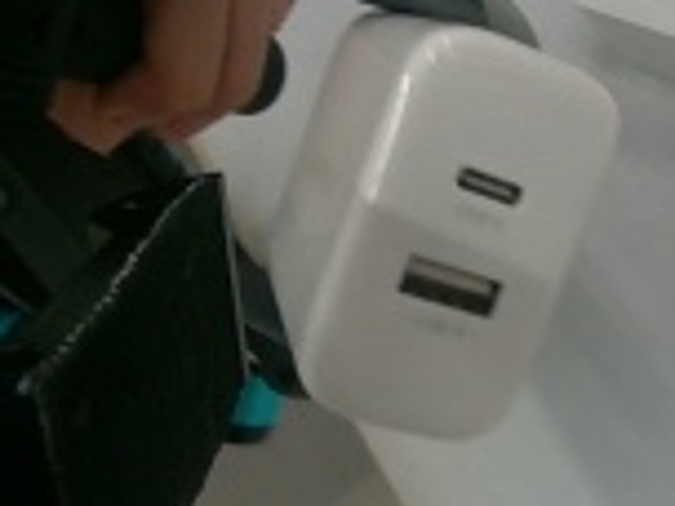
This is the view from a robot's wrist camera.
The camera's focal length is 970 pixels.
**Question:** Quick one: depth of the surface at (388, 317)? Answer in centimeters.
**Answer:** That's 11.2 cm.

**Question:** What depth would a depth sensor at the camera report for the surface at (188, 215)? Answer in centimeters.
**Answer:** It's roughly 10.7 cm from the lens.

**Question:** Guess how far the surface at (570, 210) is from the lens. Answer in centimeters.
**Answer:** The surface at (570, 210) sits about 10.8 cm away.

**Question:** Can you tell how far the surface at (410, 463) is from the camera? Answer in centimeters.
**Answer:** 27.6 cm or so.

**Question:** Order the surface at (15, 2) and the surface at (583, 352) by distance to the camera: which is closest?
**Answer:** It looks like the surface at (15, 2) is nearer.

